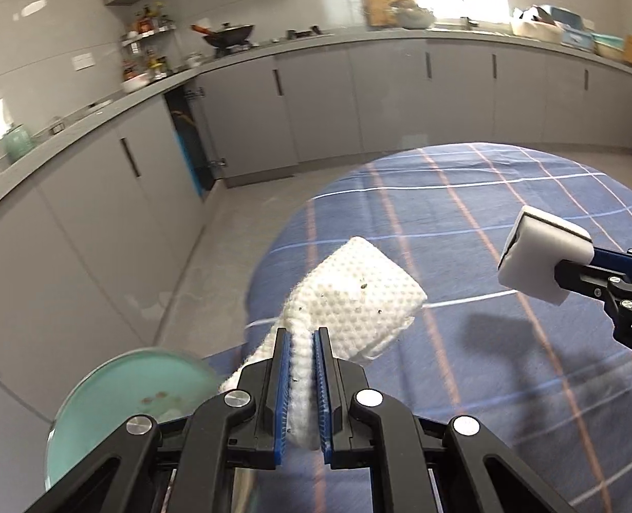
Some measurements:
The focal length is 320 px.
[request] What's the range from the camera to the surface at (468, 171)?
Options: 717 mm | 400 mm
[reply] 400 mm
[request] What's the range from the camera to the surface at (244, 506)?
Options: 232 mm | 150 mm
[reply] 150 mm
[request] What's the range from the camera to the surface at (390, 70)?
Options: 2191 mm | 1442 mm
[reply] 1442 mm
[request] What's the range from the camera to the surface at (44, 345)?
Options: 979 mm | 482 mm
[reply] 482 mm
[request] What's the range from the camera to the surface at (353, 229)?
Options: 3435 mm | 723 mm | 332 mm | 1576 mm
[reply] 332 mm
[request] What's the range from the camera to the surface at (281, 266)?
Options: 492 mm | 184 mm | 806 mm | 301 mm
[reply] 301 mm
